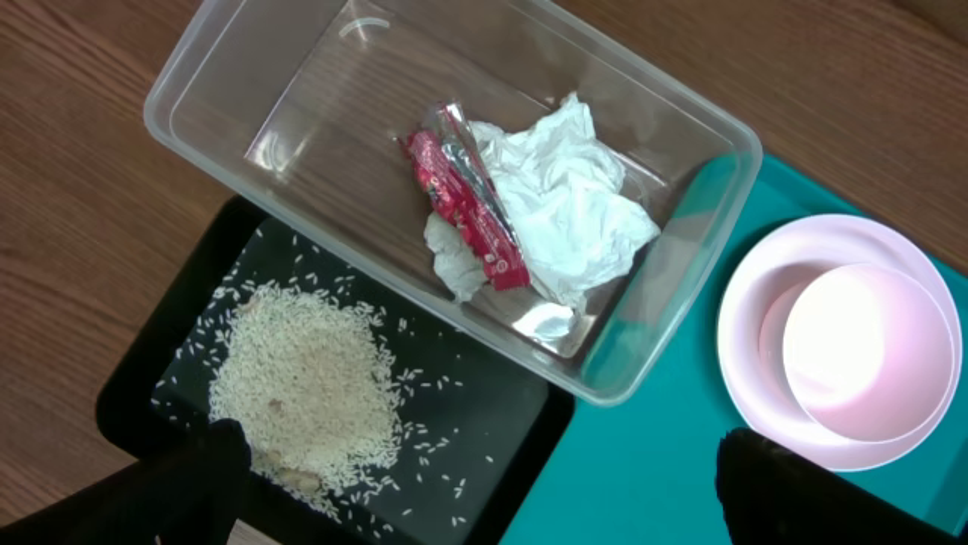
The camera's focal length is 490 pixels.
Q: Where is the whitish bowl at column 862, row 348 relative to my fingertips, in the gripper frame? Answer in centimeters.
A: The TCP reaches the whitish bowl at column 862, row 348 after a tool-frame translation of 28.8 cm to the right, 14.3 cm down and 23.9 cm forward.
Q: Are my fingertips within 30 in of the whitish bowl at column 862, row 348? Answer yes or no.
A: Yes
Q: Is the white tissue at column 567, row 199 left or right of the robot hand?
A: Should be right.
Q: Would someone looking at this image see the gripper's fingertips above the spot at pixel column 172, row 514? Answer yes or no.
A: Yes.
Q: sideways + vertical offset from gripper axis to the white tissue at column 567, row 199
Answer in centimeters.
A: Move 5.7 cm to the right and 3.2 cm down.
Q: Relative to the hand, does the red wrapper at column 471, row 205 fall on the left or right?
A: Left, I think.
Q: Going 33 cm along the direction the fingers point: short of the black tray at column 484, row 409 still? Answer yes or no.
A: No
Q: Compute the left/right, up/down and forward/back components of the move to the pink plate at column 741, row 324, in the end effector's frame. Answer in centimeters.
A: The fingertips will meet the pink plate at column 741, row 324 after a gripper-frame move of 19.1 cm to the right, 12.3 cm down and 24.2 cm forward.
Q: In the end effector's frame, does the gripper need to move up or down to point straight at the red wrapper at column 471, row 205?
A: To aim directly at the red wrapper at column 471, row 205, the end effector must shift, in its own frame, down.
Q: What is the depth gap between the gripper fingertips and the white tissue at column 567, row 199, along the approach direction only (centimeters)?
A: Approx. 26.2 cm.
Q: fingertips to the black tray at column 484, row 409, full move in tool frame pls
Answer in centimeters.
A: Using the gripper's own axes, the move from the fingertips to the black tray at column 484, row 409 is 0.1 cm to the left, 17.6 cm down and 21.0 cm forward.
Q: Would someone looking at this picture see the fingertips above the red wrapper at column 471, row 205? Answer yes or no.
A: No.
